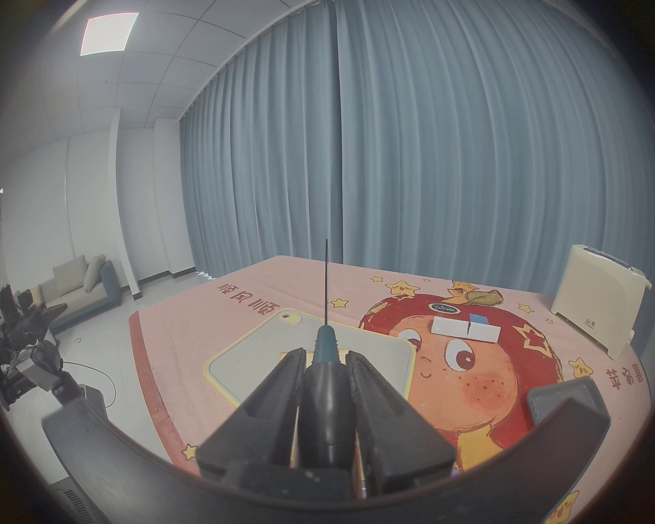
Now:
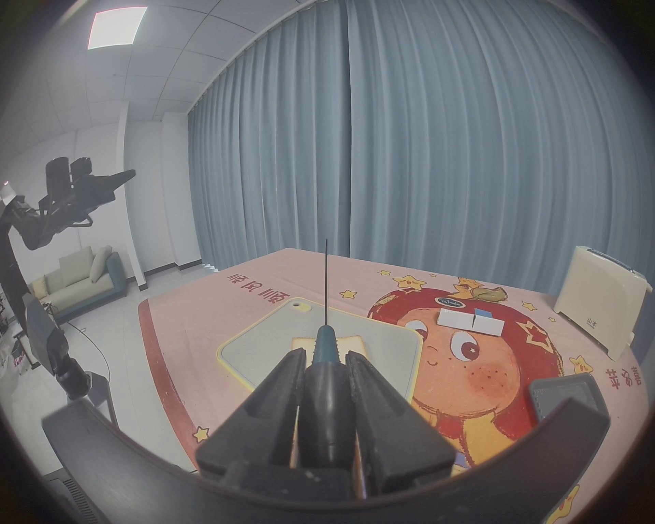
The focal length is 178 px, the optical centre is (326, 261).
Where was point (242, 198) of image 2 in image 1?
[234, 205]
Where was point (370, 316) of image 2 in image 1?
[362, 327]
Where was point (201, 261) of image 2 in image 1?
[195, 269]
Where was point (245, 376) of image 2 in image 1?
[233, 393]
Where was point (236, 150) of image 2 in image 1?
[228, 157]
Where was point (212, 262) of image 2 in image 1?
[205, 269]
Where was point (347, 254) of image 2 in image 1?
[340, 259]
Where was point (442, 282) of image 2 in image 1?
[436, 287]
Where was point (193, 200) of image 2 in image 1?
[186, 207]
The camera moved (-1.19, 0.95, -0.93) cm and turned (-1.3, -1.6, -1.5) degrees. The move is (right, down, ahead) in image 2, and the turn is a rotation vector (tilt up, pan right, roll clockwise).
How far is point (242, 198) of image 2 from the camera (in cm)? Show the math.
Same point in image 1: (234, 205)
Lens distortion: too large to triangulate
Estimated depth: about 164.8 cm
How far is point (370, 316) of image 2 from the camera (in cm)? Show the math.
Same point in image 1: (362, 327)
Lens distortion: small
With the camera's turn undone = (362, 327) rotated by (1.3, 1.6, 1.5) degrees = (365, 324)
Disparity in y = 324 - 316 = 8 px, too small to triangulate
Estimated depth: about 30.3 cm
